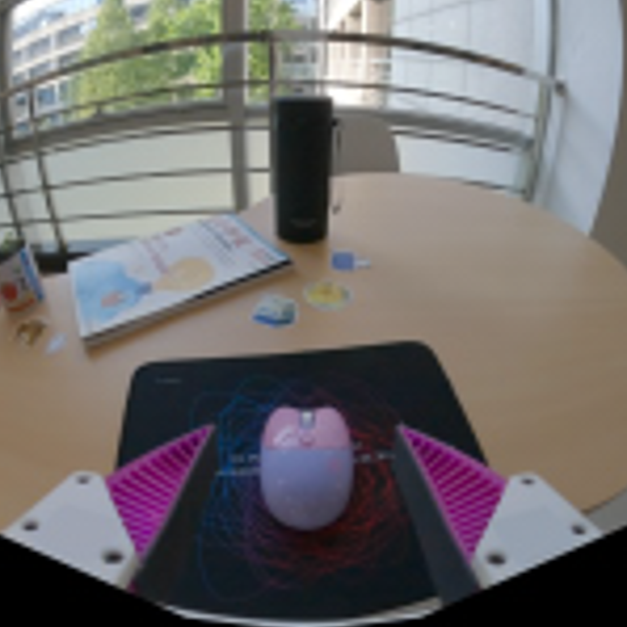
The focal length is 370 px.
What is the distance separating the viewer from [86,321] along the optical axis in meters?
0.37

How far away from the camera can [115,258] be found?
473mm

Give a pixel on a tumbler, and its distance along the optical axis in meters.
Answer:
(305, 166), 0.464 meters

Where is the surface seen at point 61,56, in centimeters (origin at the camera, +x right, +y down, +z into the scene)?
(-129.4, -130.4, 116.7)

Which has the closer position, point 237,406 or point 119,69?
point 237,406

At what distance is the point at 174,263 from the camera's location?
46.9 centimetres

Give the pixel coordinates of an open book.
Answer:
(170, 271)

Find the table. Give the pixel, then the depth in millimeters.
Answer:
(528, 313), 427 millimeters

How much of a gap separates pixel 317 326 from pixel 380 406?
122 millimetres

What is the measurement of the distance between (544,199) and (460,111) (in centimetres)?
61.9

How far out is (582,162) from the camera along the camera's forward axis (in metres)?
1.20

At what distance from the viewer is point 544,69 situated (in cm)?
123.7

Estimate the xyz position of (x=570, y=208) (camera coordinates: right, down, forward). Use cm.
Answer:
(120.3, -47.2, 135.1)

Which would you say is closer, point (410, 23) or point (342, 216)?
point (342, 216)

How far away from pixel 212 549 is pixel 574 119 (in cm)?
192.6

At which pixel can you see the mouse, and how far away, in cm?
(309, 469), 22.5 cm

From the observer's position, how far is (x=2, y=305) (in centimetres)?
39.4

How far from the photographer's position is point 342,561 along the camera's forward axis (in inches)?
8.11

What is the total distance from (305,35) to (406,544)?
1635 millimetres

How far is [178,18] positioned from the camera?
1169 mm

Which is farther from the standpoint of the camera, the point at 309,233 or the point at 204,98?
the point at 204,98
